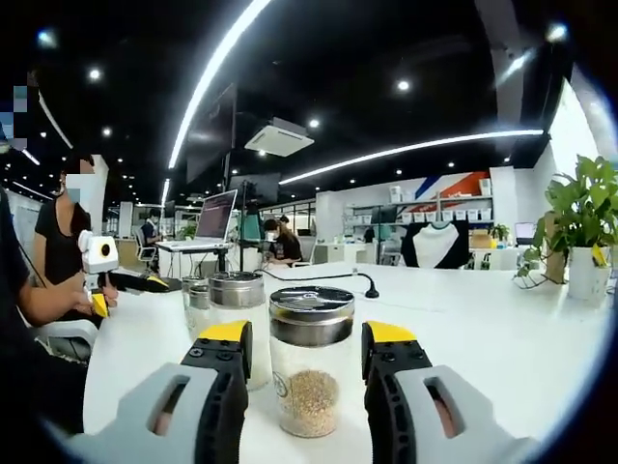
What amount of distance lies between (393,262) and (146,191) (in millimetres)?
7435

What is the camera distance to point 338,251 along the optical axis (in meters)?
3.54

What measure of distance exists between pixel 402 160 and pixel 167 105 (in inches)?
203.44

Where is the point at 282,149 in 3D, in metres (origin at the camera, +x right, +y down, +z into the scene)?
(-0.451, -1.504, 3.496)

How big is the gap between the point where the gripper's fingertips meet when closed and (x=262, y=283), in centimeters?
7.3

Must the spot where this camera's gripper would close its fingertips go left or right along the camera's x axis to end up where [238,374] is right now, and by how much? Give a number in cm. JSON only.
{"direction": "left", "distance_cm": 3.4}

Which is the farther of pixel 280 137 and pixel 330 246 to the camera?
pixel 330 246

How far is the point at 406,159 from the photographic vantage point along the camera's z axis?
175.07 inches

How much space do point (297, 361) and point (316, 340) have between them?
0.02 m

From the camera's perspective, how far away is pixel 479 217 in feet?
10.47

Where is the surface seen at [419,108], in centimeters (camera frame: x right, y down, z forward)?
(184.1, -201.7, 252.1)

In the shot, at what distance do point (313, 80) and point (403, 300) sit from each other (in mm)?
2882

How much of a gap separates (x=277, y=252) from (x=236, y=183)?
3.256ft

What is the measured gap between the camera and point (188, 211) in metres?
5.23

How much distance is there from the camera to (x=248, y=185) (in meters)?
2.12

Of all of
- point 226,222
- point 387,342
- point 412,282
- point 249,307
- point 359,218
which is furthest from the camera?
point 359,218

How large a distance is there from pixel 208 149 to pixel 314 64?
2.11 meters

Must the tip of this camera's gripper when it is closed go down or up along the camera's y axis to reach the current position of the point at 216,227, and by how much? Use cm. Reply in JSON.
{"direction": "up", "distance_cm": 7.4}

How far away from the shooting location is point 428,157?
4093 millimetres

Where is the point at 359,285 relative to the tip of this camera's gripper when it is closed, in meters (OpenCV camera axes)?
(0.162, 0.122, 0.514)

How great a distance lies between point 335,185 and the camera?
5.84m

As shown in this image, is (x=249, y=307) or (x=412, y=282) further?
(x=412, y=282)

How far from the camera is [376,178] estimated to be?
537.6cm

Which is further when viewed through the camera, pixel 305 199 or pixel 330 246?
pixel 305 199

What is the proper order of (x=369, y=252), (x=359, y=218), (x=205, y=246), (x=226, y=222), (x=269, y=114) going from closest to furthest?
(x=205, y=246), (x=226, y=222), (x=269, y=114), (x=369, y=252), (x=359, y=218)

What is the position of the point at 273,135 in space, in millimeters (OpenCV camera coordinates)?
(-540, -1552, 3015)

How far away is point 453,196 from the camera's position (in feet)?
12.60
